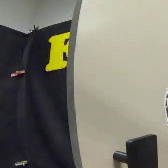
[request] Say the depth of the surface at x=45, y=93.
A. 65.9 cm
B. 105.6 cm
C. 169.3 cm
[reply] B
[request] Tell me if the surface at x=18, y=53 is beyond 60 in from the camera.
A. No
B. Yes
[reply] A
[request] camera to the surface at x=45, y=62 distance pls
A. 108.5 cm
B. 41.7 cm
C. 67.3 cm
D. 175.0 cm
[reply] A
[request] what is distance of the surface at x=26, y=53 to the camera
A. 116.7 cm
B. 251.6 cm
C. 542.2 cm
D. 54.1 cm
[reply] A
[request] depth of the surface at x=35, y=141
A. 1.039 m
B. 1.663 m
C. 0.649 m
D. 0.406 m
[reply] A
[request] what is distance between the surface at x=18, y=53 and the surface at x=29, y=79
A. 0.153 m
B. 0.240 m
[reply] B
